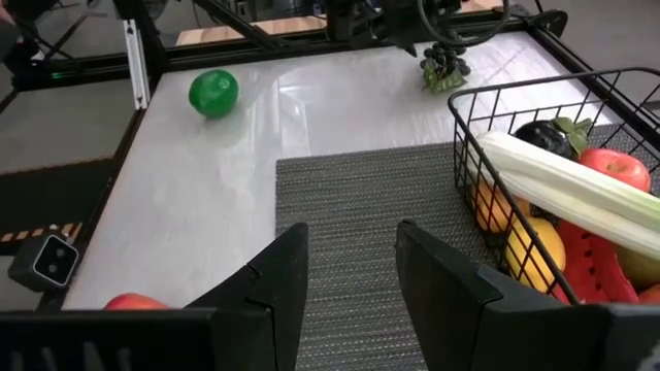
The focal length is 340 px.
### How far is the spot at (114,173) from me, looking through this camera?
0.475m

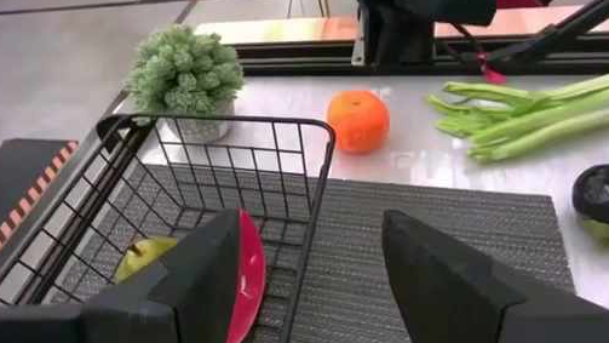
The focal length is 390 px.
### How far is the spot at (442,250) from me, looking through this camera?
0.081m

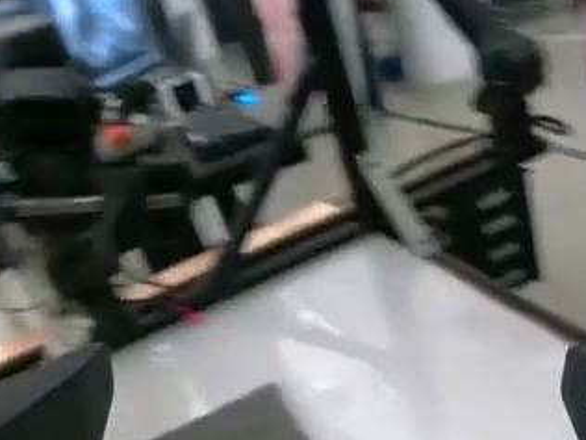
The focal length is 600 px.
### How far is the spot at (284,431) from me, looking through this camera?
0.468m

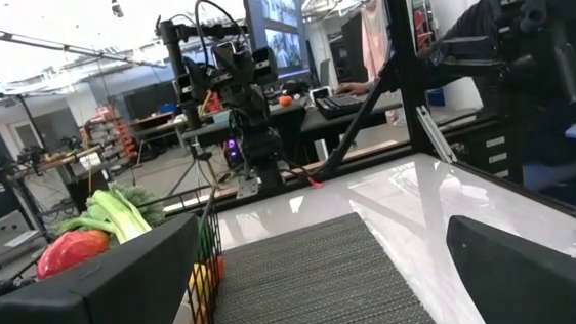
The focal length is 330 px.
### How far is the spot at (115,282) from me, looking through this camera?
0.065m

